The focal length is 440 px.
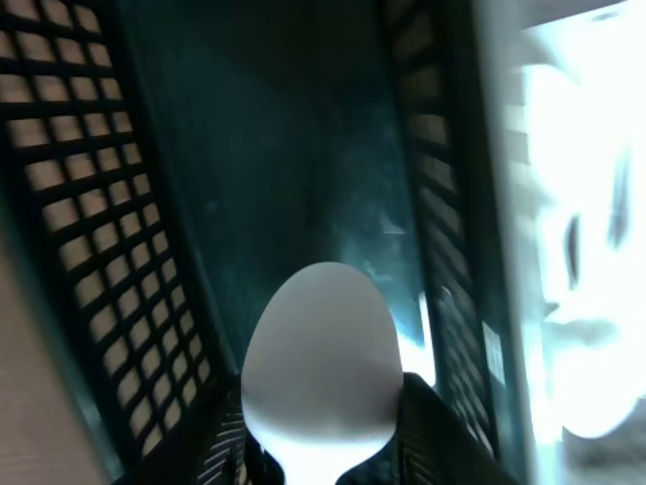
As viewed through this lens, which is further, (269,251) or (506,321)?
(269,251)

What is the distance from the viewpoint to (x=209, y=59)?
17.1 centimetres

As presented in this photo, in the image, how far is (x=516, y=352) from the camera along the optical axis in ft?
0.340

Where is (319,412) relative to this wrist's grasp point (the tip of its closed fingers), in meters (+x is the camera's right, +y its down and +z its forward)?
(0.004, 0.000, -0.008)

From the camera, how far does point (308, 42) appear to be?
16.7cm

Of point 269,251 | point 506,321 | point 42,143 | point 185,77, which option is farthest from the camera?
point 269,251

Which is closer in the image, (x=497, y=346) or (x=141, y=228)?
(x=497, y=346)

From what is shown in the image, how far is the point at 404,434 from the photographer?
0.288 ft

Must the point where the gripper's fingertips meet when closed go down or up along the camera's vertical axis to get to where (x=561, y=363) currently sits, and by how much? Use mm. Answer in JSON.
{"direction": "down", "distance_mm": 21}

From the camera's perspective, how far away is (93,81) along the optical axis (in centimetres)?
15.2

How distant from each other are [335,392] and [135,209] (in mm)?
114

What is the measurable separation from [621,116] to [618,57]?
0.070 ft

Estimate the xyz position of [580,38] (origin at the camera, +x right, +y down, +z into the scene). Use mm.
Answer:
(93, -73, 159)

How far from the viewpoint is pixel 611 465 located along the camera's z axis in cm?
21.7

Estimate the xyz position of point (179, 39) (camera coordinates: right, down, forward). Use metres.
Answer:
(-0.056, -0.079, 0.169)

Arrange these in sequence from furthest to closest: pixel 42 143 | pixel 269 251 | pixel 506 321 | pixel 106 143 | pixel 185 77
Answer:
1. pixel 269 251
2. pixel 185 77
3. pixel 106 143
4. pixel 42 143
5. pixel 506 321

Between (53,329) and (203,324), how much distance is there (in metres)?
0.079

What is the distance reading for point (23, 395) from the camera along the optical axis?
23.6 centimetres

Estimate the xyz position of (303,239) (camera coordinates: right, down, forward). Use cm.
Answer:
(-0.9, -0.1, 19.2)

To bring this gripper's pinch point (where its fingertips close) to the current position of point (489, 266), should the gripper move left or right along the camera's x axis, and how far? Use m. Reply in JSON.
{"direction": "right", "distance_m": 0.044}

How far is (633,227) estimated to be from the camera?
0.179m

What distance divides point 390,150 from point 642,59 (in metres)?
0.094

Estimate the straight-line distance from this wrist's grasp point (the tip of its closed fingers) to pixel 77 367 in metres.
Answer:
0.073

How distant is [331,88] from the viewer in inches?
6.75

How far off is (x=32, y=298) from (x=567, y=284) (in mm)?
196

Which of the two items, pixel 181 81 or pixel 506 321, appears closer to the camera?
pixel 506 321

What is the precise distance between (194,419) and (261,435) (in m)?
0.017
